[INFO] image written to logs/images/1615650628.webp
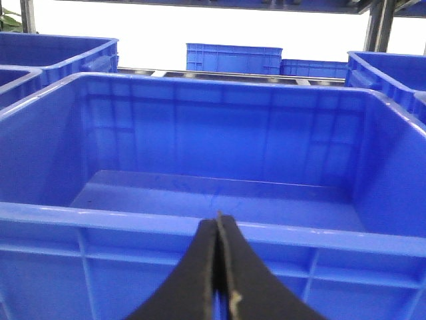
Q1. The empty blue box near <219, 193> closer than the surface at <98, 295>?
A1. No.

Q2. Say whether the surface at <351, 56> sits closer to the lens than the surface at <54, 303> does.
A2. No.

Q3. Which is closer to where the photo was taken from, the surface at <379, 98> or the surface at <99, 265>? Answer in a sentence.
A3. Weighing the surface at <379, 98> against the surface at <99, 265> for camera distance, the nearer is the surface at <99, 265>.

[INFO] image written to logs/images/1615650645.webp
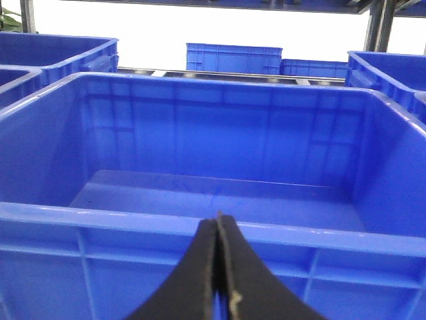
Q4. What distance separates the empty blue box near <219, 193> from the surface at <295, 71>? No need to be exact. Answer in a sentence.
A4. The straight-line distance between the empty blue box near <219, 193> and the surface at <295, 71> is 141cm.

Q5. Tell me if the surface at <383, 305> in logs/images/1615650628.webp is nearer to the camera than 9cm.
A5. No.

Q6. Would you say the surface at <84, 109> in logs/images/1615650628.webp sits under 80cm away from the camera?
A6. Yes.

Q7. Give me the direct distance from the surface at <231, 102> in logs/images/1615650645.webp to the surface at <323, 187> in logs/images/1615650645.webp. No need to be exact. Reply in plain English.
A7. Straight-line distance, the surface at <231, 102> in logs/images/1615650645.webp to the surface at <323, 187> in logs/images/1615650645.webp: 20cm.

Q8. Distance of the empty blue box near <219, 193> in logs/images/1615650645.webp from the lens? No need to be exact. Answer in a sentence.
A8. The range from the camera to the empty blue box near <219, 193> in logs/images/1615650645.webp is 49cm.

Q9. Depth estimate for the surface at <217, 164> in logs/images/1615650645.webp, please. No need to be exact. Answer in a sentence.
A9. The camera is separated from the surface at <217, 164> in logs/images/1615650645.webp by 52cm.

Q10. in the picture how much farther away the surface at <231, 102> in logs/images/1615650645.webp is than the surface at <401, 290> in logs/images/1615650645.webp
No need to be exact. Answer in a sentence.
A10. From the viewpoint, the surface at <231, 102> in logs/images/1615650645.webp is farther than the surface at <401, 290> in logs/images/1615650645.webp by approximately 27cm.

